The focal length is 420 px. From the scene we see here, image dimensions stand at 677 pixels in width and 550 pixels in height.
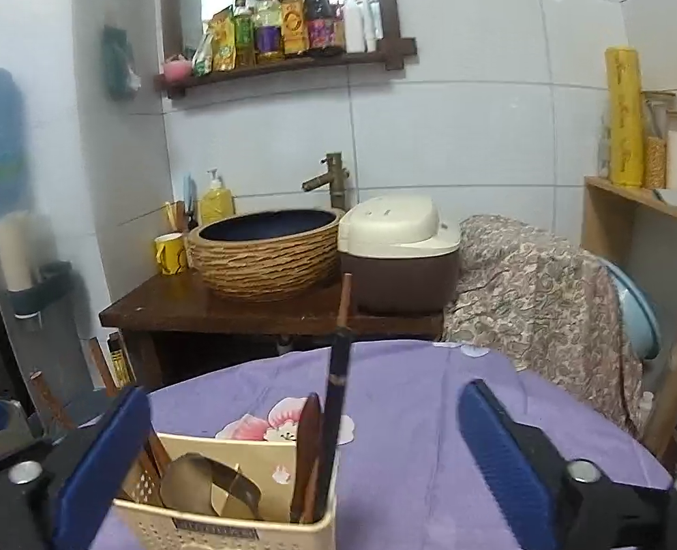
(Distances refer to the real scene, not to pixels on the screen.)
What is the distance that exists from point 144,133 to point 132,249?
352 millimetres

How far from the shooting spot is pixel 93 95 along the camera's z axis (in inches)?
33.45

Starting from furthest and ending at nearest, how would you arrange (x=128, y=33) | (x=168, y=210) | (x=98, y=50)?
(x=168, y=210) → (x=128, y=33) → (x=98, y=50)

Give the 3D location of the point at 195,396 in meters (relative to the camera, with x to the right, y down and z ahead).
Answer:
(-0.202, 0.175, 0.557)

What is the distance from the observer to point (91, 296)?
965 millimetres

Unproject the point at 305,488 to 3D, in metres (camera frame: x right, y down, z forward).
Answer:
(-0.020, 0.140, 0.249)

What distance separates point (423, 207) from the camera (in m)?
0.807

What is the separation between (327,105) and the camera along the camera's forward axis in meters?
1.125

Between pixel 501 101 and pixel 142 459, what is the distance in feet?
3.872

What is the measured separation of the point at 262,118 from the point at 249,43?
0.233 metres

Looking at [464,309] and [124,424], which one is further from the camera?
[464,309]

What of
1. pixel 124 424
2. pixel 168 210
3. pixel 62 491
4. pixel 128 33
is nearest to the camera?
pixel 62 491

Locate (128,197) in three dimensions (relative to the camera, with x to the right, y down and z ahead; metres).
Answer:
(-0.573, -0.214, 1.035)

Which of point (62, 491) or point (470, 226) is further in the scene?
point (470, 226)

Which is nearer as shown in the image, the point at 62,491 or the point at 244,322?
the point at 62,491

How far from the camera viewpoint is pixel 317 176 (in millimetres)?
1198

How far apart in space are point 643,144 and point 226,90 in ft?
3.886

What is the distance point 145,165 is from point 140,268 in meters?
0.303

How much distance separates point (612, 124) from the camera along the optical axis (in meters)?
0.871

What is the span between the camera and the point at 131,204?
1.048 meters

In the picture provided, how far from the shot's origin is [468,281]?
33.63 inches

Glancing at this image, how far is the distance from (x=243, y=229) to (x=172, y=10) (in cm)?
75.2

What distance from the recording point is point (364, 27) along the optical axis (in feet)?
3.195
